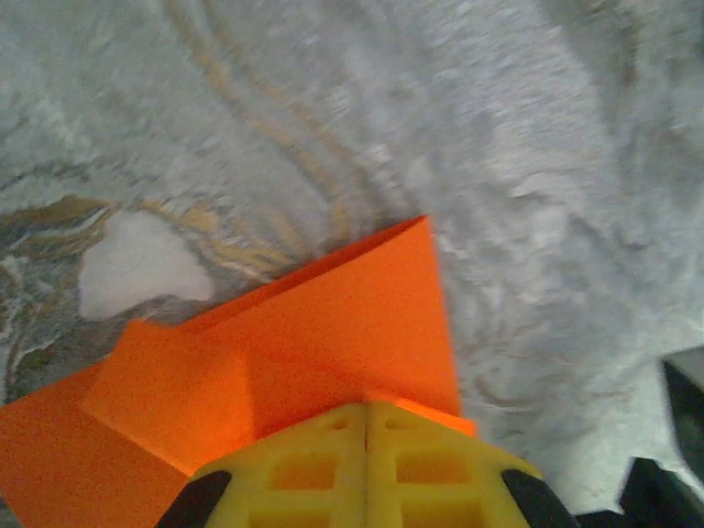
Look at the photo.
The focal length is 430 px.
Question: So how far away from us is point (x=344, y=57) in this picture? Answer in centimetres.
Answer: Looks like 9.4 cm.

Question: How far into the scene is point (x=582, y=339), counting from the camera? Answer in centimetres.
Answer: Approximately 18.2 cm.

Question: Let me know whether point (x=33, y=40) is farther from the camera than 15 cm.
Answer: No.

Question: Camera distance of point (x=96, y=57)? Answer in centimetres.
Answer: That's 6.6 cm.

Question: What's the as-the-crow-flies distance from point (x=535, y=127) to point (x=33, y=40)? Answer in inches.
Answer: About 5.2 in apart.

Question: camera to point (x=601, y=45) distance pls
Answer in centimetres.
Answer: Approximately 16.1 cm.

